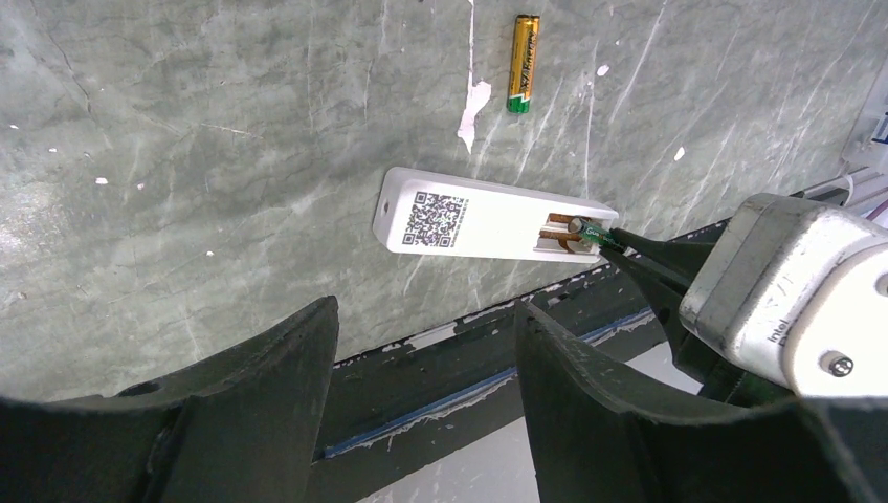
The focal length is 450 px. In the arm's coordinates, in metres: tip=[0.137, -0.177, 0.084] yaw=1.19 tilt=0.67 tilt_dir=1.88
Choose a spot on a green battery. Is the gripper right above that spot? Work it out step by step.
Green battery: at (526, 21)
Spot straight below the gripper: (343, 224)
Gap right in the picture ≈ 0.088 m
Gap up in the picture ≈ 0.084 m
Picture right, in the arm's axes = (cos(yaw), sin(yaw)) = (cos(1.19), sin(1.19)) = (0.372, 0.928)
Picture up, in the arm's axes = (-sin(yaw), cos(yaw)) = (-0.928, 0.372)
Move = gap right * picture right + gap up * picture up = 0.088 * (0.372, 0.928) + 0.084 * (-0.928, 0.372) = (-0.045, 0.113) m
New position = tip + move = (0.137, -0.177) + (-0.045, 0.113) = (0.092, -0.064) m
Length of the move = sqrt((-0.045)^2 + 0.113^2) = 0.122 m
Lined up (within 0.02 m)? 0.122 >= 0.02, so no
